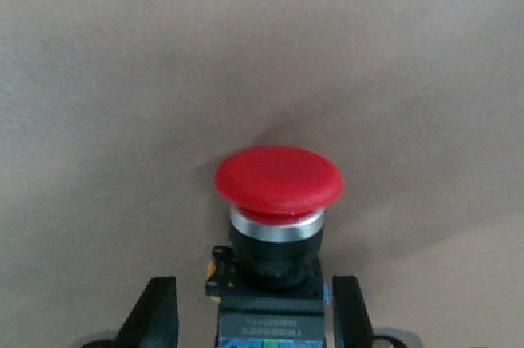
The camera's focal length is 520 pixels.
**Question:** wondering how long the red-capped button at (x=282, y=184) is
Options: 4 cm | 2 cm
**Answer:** 4 cm

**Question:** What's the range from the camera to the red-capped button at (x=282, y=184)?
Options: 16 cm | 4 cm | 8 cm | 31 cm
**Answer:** 16 cm

